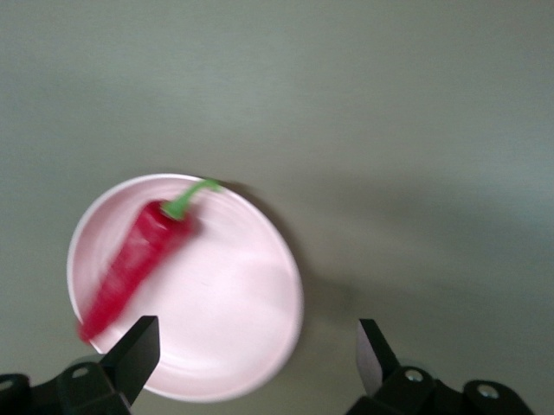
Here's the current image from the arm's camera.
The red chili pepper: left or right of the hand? Left
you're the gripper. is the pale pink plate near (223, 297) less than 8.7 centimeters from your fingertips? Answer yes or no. No
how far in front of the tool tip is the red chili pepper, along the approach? 9.5 centimeters
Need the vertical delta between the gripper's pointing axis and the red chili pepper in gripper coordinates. 4.3 centimeters up
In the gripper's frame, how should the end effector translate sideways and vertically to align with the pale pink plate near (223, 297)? 3.8 centimeters left, then 2.4 centimeters down
